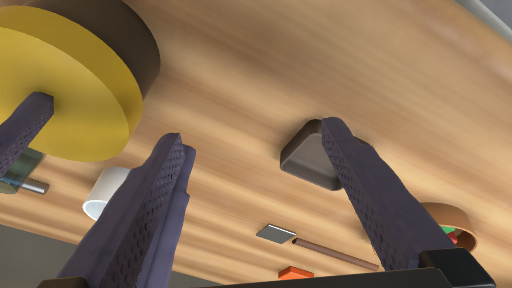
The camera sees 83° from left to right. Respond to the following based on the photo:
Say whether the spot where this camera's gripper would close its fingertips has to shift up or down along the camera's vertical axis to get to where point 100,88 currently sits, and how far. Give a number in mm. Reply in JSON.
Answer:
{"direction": "up", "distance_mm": 29}

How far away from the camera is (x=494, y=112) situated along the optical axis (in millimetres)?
251

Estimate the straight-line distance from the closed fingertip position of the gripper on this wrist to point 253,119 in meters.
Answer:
0.120

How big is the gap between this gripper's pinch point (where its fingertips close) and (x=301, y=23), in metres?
0.103

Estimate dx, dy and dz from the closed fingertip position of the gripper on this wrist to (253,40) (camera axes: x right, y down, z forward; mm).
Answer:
(0, -78, 58)

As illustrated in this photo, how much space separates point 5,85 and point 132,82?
0.071 meters

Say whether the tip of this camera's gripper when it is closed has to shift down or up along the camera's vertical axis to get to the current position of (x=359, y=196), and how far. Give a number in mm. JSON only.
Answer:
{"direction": "down", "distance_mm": 23}

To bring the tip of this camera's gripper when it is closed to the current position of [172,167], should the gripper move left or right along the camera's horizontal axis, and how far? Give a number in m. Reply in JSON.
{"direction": "left", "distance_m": 0.040}

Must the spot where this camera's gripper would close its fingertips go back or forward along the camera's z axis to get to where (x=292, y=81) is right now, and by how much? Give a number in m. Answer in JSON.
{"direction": "forward", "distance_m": 0.081}

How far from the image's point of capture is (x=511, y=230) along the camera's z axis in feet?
1.256

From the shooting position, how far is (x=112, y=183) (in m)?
0.352

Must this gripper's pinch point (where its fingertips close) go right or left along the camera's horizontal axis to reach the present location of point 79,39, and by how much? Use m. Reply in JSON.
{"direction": "left", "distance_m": 0.100}

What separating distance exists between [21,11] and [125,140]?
0.302ft

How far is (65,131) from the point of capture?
0.649 feet

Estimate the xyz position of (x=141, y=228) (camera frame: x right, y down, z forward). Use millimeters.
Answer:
(-41, 30, 104)

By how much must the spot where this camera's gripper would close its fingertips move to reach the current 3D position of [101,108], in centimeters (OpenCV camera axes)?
(-9.3, -1.9, 1.0)

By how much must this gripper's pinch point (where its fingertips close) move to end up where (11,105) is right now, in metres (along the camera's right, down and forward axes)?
(-0.154, -0.021, 0.016)

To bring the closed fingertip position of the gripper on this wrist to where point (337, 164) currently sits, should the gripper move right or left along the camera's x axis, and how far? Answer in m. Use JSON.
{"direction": "right", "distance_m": 0.041}

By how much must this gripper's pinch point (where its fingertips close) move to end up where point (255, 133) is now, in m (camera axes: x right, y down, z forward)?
(0.002, -0.008, 0.132)

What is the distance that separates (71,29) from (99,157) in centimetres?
9.2
